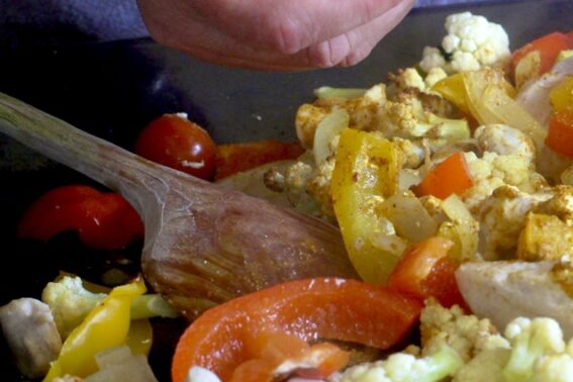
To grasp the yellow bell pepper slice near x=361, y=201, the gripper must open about 16 millimetres.
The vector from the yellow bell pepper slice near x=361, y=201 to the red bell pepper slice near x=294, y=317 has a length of 43 millimetres.
